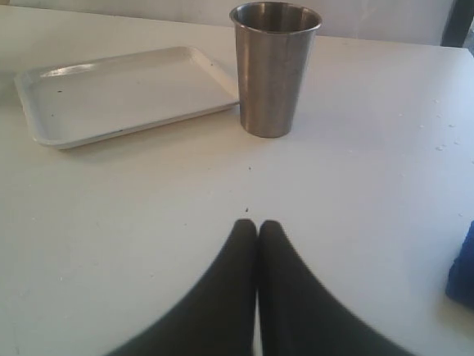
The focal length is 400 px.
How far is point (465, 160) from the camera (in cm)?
43.7
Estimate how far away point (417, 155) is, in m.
0.442
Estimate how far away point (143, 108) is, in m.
0.494
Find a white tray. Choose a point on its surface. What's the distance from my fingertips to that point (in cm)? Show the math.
Where the fingertips would meet: at (257, 266), depth ≈ 12.0 cm
White tray: at (85, 102), depth ≈ 49.9 cm
Ahead = object depth - fingertip depth = 49.9 - 12.0 = 37.9 cm
Right of the fingertips ≈ -20.7 cm
Down from the fingertips ≈ -9.5 cm
Distance = √(ahead² + right² + down²) = √(37.9² + (-20.7)² + (-9.5)²) = 44.2 cm
